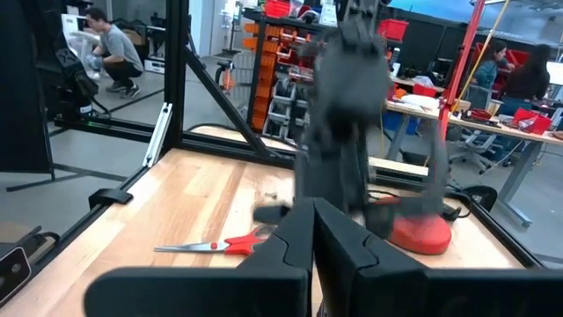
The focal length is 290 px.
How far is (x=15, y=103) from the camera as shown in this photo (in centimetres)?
157.1

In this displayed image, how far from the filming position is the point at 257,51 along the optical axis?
2263mm

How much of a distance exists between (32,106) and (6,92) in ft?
0.405

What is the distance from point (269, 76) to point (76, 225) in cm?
205.2

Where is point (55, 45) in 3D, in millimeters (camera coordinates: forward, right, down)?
(573, -462, -232)

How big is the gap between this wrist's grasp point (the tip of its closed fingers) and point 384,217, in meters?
0.160

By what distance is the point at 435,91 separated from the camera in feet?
8.091

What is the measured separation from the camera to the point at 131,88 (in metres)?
3.478

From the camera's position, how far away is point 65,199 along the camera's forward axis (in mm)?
1631

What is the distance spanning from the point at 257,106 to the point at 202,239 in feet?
6.875

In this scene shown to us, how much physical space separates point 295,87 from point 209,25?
10.320 feet

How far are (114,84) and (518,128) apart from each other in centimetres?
420.5

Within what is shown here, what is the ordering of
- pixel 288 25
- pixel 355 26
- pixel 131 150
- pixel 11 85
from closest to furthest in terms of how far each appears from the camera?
1. pixel 355 26
2. pixel 11 85
3. pixel 288 25
4. pixel 131 150

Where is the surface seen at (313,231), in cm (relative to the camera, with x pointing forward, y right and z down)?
(7.9, 0.9, 2.0)

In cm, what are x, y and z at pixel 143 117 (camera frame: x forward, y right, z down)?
(291.5, -142.9, -43.2)

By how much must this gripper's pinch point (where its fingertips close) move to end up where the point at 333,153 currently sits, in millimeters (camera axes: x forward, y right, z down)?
(126, 32, -23)

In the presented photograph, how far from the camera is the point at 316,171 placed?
23.7 centimetres

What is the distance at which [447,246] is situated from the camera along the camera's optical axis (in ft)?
1.623

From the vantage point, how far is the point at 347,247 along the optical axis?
0.066m

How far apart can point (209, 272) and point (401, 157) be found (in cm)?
269.3

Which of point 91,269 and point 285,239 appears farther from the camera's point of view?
point 91,269

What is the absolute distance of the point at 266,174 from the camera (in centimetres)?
62.9

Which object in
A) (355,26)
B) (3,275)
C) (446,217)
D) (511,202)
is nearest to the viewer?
(355,26)

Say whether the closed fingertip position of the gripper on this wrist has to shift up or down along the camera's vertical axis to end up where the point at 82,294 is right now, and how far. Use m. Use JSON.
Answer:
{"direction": "down", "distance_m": 0.130}

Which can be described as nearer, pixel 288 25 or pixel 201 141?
pixel 201 141

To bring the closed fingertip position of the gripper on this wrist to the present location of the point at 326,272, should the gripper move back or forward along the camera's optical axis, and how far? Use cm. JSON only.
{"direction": "back", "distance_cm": 2.6}

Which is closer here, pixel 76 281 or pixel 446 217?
pixel 76 281
